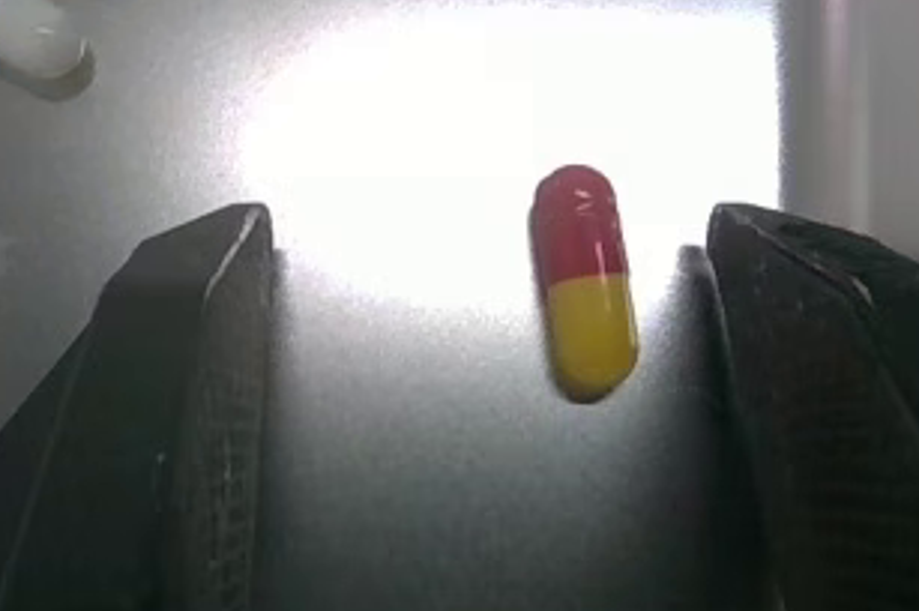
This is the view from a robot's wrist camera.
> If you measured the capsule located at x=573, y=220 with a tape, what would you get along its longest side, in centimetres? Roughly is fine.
Tip to tip, the capsule located at x=573, y=220 measures about 2 cm.
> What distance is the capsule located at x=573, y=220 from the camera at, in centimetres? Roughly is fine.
Relative to the camera, the capsule located at x=573, y=220 sits at a depth of 11 cm.
